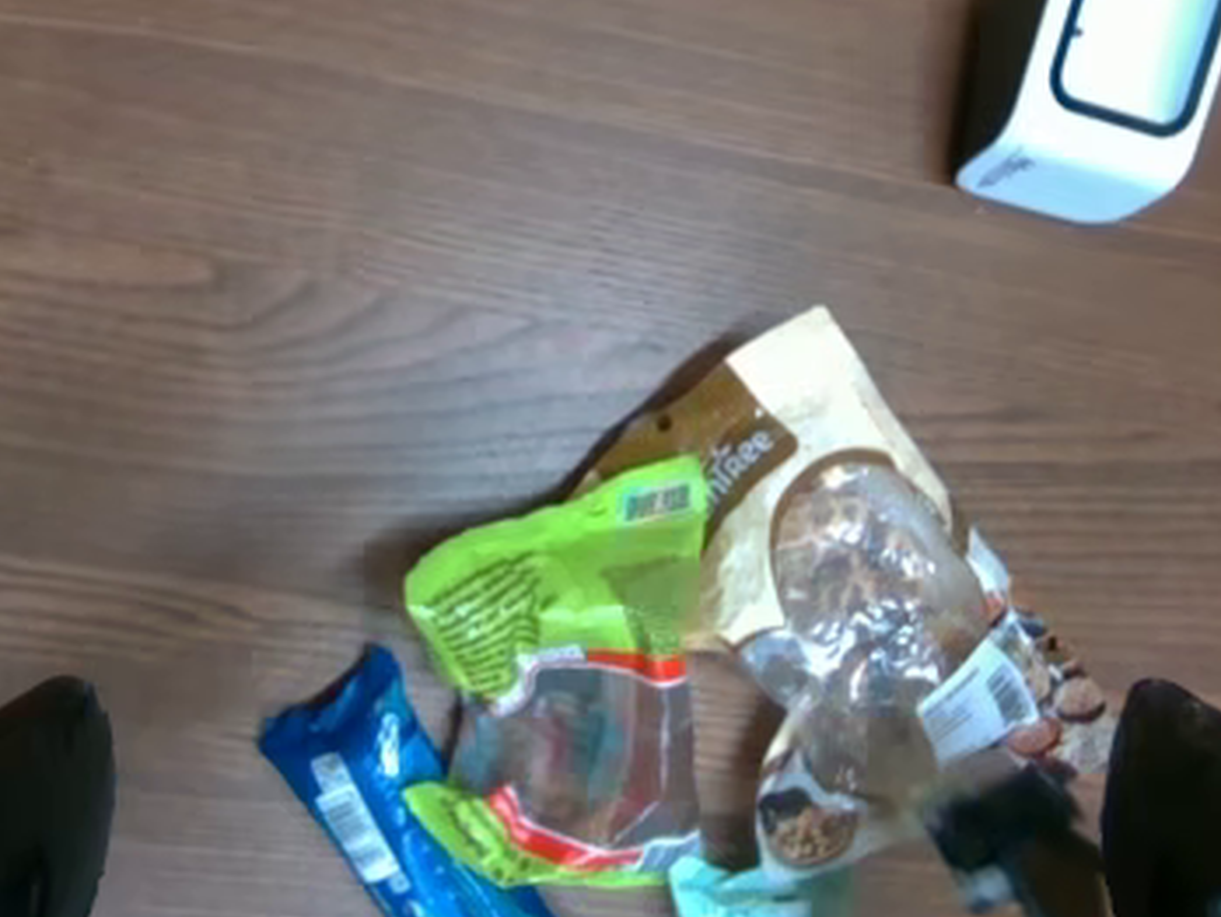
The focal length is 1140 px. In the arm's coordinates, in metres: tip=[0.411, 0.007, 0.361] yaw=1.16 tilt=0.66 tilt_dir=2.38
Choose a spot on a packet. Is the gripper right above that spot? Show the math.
Packet: pixel (554, 596)
Where the gripper would land: (347, 567)
Gap right in the image ≈ 0.069 m
Gap up in the image ≈ -0.007 m
Image right, in the arm's axes = (cos(yaw), sin(yaw)) = (cos(1.16), sin(1.16)) = (0.399, 0.917)
Image up, in the arm's axes = (-sin(yaw), cos(yaw)) = (-0.917, 0.399)
Move = gap right · image right + gap up · image up = 0.069 · (0.399, 0.917) + (-0.007) · (-0.917, 0.399) = (0.034, 0.060) m
New position = tip + move = (0.411, 0.007) + (0.034, 0.060) = (0.445, 0.067) m
Distance to move = √(0.034² + 0.060²) = 0.069 m
Lined up (within 0.02 m)? 0.069 ≥ 0.02, so no
